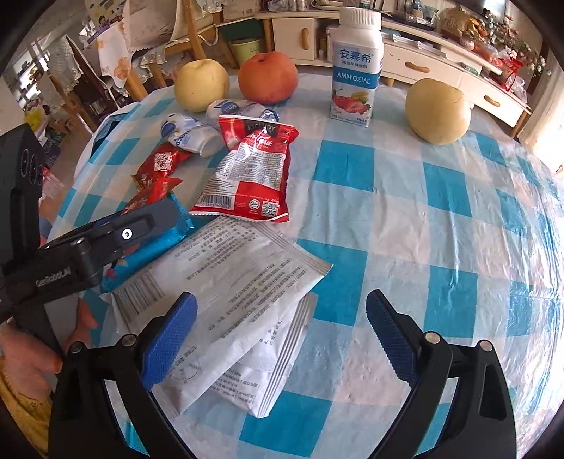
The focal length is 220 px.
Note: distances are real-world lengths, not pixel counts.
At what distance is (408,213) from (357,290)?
0.082 m

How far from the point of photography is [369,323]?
5.33 inches

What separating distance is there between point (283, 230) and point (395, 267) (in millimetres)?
93

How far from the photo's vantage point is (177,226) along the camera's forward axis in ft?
0.502

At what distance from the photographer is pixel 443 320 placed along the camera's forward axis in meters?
0.125

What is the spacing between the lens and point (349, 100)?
0.191 m

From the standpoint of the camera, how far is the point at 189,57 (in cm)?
125.9

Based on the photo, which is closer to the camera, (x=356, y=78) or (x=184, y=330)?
(x=184, y=330)

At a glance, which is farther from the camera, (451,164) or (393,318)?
(451,164)

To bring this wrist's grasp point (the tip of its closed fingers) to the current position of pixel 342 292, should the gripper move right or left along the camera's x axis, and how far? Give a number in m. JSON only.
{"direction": "right", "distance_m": 0.041}

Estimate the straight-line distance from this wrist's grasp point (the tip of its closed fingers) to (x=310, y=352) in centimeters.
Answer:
4.8

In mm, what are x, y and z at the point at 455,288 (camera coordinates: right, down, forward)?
(141, 45, 133)

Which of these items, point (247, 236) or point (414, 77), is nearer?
point (247, 236)

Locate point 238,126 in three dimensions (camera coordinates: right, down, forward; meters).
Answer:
(-0.043, -0.101, 0.185)

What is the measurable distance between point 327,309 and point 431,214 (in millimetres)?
125

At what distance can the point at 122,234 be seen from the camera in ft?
0.296

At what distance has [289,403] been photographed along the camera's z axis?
4.64 inches

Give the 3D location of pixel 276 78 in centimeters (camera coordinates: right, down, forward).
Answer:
(-0.9, -18.1, 20.8)

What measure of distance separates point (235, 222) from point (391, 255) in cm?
12.5

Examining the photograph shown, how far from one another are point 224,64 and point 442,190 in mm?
1847

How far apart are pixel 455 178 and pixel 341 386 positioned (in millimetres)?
226

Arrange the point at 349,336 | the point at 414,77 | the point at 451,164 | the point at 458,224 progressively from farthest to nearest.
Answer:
the point at 414,77, the point at 451,164, the point at 458,224, the point at 349,336

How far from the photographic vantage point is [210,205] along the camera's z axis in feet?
0.542

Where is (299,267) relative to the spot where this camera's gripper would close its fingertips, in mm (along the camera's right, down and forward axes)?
(9, -14, 16)

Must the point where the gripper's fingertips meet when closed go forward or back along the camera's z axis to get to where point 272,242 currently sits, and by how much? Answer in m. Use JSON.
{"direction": "forward", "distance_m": 0.031}

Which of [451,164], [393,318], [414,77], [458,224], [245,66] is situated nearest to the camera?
[393,318]

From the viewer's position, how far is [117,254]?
0.089 meters
